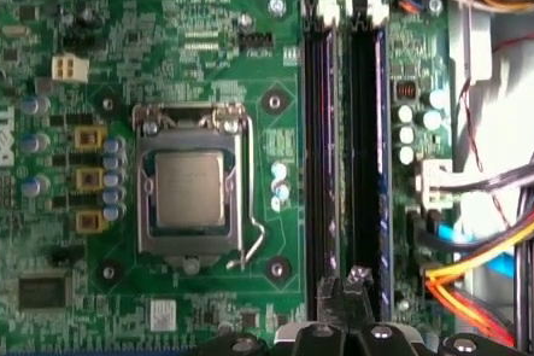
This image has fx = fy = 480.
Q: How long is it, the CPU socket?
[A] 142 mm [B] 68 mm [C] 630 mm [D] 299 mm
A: B
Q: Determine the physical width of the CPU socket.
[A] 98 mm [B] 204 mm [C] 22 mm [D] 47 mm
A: D
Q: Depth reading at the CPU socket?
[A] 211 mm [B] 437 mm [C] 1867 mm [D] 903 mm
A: A
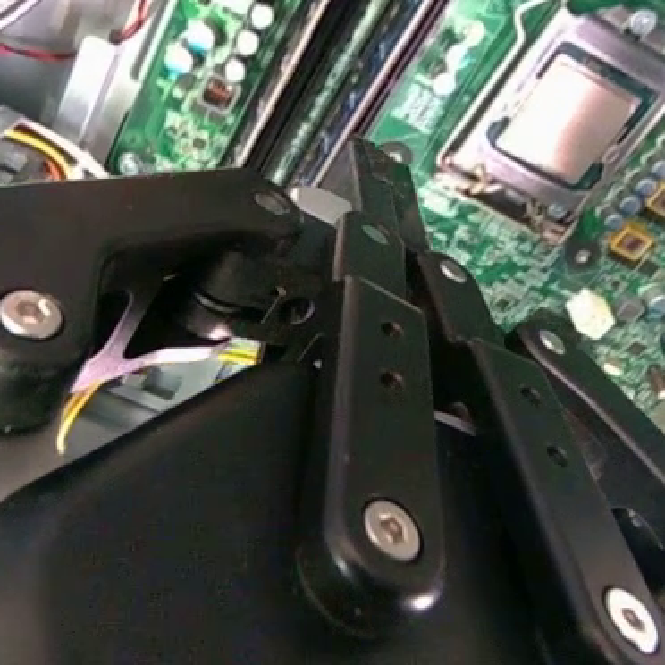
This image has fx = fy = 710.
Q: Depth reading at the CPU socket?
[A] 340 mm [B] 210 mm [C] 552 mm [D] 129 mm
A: B
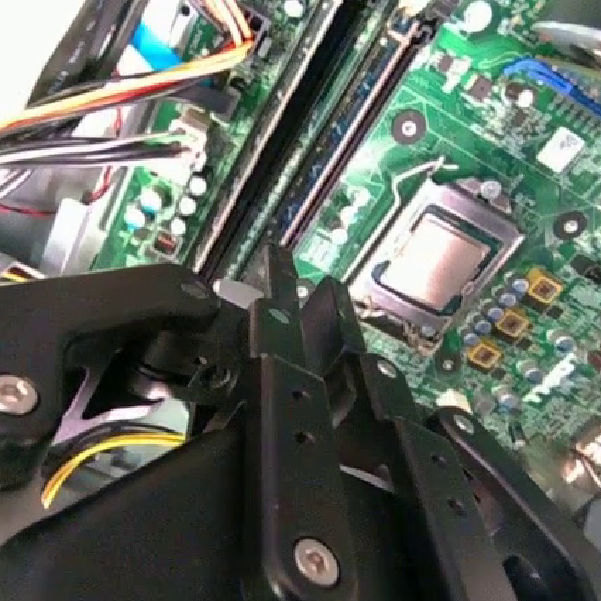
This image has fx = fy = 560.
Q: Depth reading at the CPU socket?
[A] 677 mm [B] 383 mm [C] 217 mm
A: C
